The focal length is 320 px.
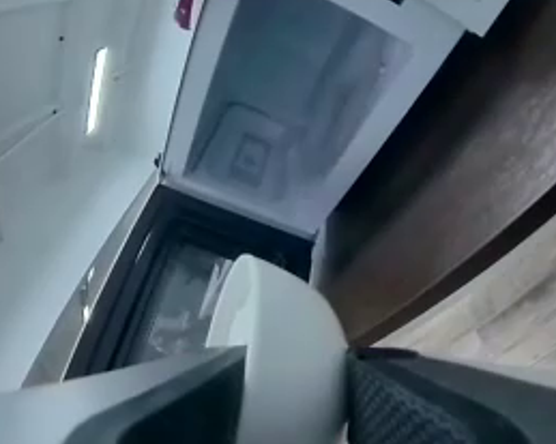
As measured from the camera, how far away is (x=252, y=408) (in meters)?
0.089

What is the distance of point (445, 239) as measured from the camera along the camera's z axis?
0.785 feet

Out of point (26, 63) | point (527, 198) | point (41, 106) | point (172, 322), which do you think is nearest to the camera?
point (527, 198)

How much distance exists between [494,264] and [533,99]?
12.4 centimetres

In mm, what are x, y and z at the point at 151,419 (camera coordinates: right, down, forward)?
(-27, 42, 62)

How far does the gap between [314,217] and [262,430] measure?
0.382m

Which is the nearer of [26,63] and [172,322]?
[172,322]

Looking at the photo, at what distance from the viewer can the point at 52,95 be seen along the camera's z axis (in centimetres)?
365.5

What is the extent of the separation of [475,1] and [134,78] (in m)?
5.466

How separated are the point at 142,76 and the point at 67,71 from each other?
119.3 centimetres

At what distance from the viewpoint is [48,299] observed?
3.650m

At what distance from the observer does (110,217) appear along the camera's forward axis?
175.28 inches

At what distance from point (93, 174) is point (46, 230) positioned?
3.700ft

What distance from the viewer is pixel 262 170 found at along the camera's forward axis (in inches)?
21.78

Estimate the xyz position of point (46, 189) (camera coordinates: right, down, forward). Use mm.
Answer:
(-3406, -411, 4234)

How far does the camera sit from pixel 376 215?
13.92 inches

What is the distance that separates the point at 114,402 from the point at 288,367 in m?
0.051

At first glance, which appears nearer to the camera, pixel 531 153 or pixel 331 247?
pixel 531 153

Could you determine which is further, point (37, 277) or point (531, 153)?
point (37, 277)

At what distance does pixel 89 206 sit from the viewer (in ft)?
14.414

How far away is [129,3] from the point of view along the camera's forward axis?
153.13 inches

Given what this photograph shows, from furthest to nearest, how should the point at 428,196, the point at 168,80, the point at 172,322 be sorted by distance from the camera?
the point at 168,80, the point at 172,322, the point at 428,196

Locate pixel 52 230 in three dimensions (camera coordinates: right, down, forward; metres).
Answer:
(-3.108, 0.168, 4.042)
